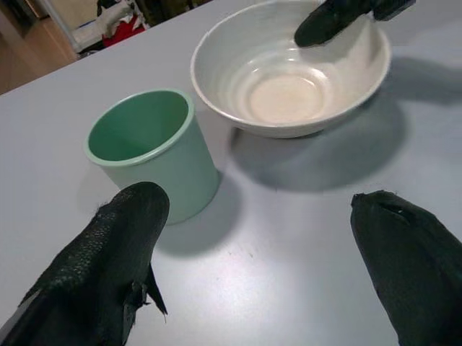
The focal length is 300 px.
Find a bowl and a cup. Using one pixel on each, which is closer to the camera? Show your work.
Bowl: at (288, 73), depth ≈ 30.0 cm
Cup: at (151, 152), depth ≈ 17.4 cm
Comparison: 17.4 < 30.0
Answer: cup
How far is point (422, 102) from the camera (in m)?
0.248
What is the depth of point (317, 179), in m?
0.226
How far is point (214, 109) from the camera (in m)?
0.219
